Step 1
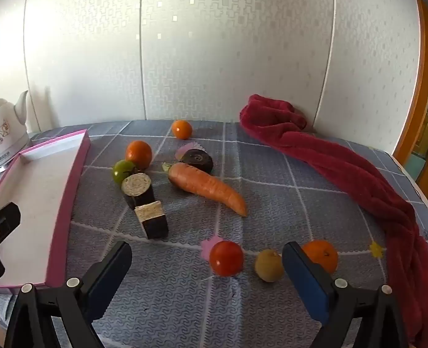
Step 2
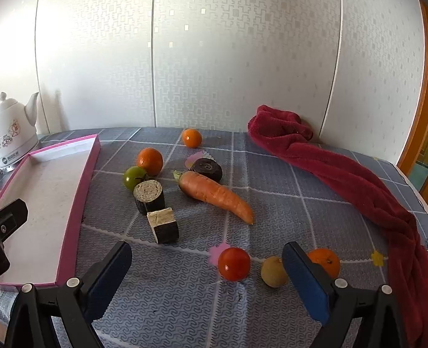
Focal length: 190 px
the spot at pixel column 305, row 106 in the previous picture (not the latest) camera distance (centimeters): 38
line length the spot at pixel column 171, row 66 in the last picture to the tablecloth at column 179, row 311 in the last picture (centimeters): 41
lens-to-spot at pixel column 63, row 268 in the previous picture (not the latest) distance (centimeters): 12
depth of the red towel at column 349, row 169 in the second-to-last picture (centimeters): 23
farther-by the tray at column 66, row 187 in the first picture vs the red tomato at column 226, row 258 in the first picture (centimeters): 4
